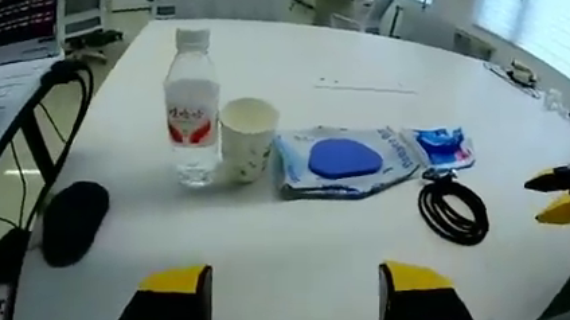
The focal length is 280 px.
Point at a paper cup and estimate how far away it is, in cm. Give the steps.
Position in the image: (250, 118)
Endpoints: (249, 98), (249, 182)
Size in the image = 182 - 98 = 84 px
Real size ≈ 9.5 cm
Distance = focal length × real size / size in the image = 280 × 9.5 / 84 = 31.7 cm
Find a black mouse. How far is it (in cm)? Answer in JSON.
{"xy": [74, 215], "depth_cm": 20.9}
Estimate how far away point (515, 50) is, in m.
1.97
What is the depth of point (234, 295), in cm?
21.3
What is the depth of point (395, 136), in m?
0.43
